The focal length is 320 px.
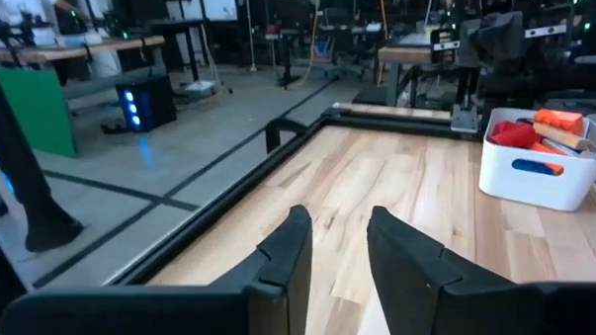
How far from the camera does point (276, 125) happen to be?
696 mm

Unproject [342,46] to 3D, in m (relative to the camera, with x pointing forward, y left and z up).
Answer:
(4.557, -0.638, 1.726)

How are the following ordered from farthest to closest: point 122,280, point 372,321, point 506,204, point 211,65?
point 211,65
point 506,204
point 122,280
point 372,321

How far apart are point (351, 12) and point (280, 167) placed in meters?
4.226

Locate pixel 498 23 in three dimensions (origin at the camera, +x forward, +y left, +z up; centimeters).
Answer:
(41.7, -26.9, 19.4)

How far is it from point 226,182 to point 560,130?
2.055 m

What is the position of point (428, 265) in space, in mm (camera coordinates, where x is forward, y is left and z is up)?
(65, -27, -20)

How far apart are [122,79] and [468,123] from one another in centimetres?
350.4

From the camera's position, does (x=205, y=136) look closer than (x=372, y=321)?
No

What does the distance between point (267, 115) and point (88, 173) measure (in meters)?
1.818

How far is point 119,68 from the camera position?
3470 mm

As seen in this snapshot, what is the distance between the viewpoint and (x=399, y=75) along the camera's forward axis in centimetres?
195.5

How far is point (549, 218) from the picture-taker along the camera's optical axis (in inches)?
15.98

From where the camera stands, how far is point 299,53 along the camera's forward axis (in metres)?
4.827

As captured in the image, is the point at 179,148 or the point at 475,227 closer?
the point at 475,227

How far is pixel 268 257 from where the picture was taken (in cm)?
7.0

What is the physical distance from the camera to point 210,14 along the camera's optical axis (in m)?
4.418

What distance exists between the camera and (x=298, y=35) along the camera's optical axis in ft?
14.133

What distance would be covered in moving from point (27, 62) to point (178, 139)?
1.284 metres

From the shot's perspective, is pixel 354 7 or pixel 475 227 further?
pixel 354 7

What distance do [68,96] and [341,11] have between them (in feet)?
10.376

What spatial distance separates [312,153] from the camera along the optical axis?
0.633m

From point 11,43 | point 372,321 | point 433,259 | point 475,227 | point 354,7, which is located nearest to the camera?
point 433,259
